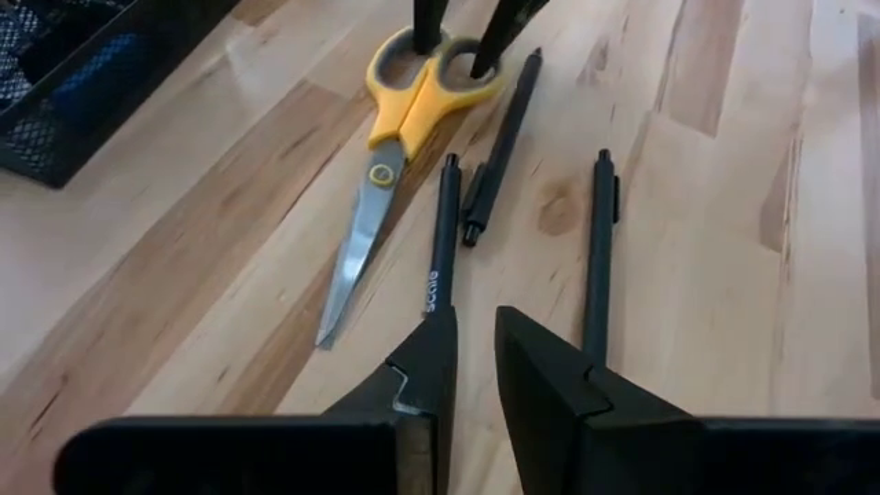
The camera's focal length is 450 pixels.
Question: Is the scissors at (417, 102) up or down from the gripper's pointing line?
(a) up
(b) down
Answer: (a)

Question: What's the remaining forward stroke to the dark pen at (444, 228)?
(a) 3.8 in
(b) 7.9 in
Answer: (a)

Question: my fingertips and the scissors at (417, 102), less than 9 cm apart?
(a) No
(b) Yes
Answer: (a)

